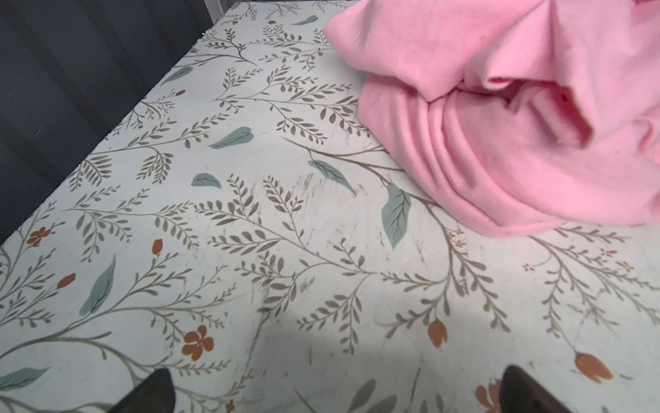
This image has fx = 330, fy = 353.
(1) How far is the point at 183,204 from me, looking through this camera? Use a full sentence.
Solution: From where the picture was taken, the point at 183,204 is about 8.1 in away.
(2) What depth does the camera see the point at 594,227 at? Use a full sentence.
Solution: In camera coordinates, the point at 594,227 has a depth of 6.2 in.
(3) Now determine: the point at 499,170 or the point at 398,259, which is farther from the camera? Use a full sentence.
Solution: Seen from the camera, of the point at 499,170 and the point at 398,259 the further one is the point at 398,259.
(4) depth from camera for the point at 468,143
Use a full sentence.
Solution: The estimated depth of the point at 468,143 from the camera is 5.9 in.
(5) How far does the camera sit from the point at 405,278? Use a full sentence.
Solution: The camera sees the point at 405,278 at a depth of 6.2 in.
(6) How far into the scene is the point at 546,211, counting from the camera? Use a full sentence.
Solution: The distance between the lens and the point at 546,211 is 5.4 in.
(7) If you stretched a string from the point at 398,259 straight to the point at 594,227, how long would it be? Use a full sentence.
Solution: The direct distance between the point at 398,259 and the point at 594,227 works out to 3.8 in.
